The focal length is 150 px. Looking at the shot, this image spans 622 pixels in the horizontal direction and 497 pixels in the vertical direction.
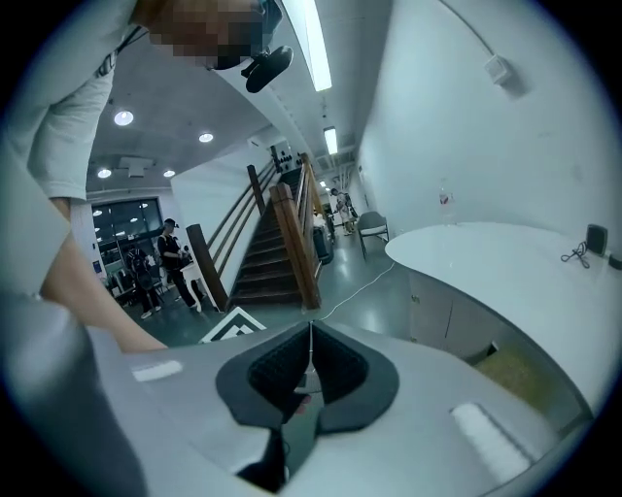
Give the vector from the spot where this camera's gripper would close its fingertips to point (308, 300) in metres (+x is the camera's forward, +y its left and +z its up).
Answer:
(1.395, 0.009, -0.522)

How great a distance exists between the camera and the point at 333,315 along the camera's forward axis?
52.06 inches

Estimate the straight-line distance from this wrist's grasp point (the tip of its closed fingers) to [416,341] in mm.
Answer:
669

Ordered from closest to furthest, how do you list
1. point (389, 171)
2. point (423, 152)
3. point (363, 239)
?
point (423, 152), point (389, 171), point (363, 239)

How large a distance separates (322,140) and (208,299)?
13.799 feet

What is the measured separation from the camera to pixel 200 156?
17.029 feet

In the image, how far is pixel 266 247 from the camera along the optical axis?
8.481 ft

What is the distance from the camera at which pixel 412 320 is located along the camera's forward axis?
0.488 m

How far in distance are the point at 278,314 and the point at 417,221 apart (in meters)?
1.827

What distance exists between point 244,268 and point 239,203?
1.431 meters

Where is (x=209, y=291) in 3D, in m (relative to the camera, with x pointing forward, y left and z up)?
(1.847, 1.461, -0.662)

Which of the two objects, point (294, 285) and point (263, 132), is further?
point (263, 132)

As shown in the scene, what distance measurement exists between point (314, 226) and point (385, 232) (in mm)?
1279

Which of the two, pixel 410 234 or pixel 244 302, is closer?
pixel 410 234

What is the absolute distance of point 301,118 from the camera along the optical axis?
2.047 m

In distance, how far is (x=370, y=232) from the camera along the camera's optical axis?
2.366 meters

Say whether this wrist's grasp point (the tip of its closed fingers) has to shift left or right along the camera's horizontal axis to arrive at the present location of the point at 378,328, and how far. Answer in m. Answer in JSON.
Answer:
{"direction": "right", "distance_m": 0.545}

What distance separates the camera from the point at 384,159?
1758 millimetres

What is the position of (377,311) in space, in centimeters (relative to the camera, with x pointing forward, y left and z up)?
(120.0, -61.0, -58.8)

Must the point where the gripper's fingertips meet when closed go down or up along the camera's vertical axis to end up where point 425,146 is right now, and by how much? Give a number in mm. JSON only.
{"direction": "up", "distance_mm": 804}

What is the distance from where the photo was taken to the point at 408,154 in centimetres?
109.3

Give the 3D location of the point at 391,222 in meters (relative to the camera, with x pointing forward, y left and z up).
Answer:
(2.294, -1.374, 0.398)

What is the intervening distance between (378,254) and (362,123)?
237.5 centimetres

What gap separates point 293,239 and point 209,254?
140.0cm

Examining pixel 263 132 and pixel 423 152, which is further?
pixel 263 132

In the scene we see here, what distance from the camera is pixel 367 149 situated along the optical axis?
2.348 metres

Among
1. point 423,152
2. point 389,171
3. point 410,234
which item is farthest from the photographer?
point 389,171
